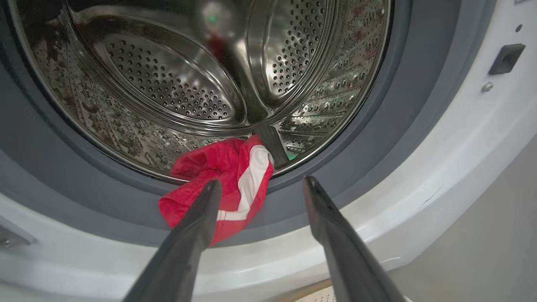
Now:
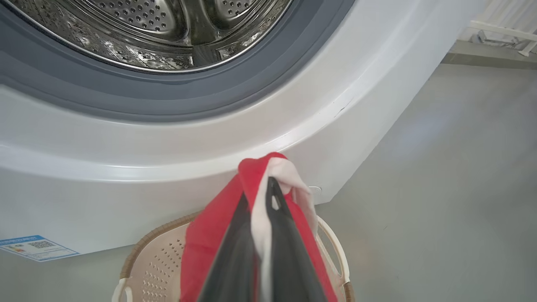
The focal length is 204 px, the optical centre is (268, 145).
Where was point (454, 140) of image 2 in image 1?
out of view
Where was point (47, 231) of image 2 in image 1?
out of view
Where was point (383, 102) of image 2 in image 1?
[471, 185]
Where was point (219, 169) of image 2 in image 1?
[300, 266]
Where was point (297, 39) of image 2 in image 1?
[376, 154]
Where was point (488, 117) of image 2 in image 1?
out of view
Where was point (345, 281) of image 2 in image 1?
out of view
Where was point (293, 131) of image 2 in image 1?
[372, 222]
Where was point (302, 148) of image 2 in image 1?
[383, 237]
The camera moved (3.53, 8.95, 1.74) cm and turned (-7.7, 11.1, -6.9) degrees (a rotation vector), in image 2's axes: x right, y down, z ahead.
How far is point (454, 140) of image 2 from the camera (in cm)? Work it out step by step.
Match in image 1: out of view, so can't triangulate
Depth by eye ≈ 73.0 cm
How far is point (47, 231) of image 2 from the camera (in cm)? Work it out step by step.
Match in image 1: out of view, so can't triangulate
Depth by eye ≈ 25.9 cm
